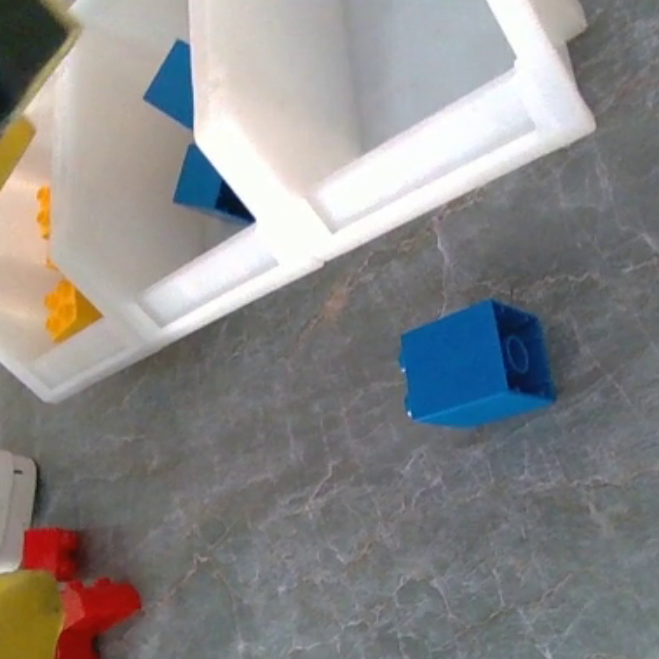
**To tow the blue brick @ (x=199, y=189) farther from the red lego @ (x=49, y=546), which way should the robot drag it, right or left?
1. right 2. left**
1

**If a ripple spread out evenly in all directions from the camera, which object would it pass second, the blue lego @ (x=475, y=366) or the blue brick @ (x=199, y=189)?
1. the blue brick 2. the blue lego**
1

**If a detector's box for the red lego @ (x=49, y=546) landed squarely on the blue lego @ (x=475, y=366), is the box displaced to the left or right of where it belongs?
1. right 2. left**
1

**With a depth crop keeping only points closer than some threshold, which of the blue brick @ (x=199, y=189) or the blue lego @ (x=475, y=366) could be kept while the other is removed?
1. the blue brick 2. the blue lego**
2

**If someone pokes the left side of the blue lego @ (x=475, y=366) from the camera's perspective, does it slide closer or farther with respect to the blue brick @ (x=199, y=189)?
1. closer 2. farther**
2

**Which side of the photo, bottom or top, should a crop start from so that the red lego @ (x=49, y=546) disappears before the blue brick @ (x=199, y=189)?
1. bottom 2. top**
1

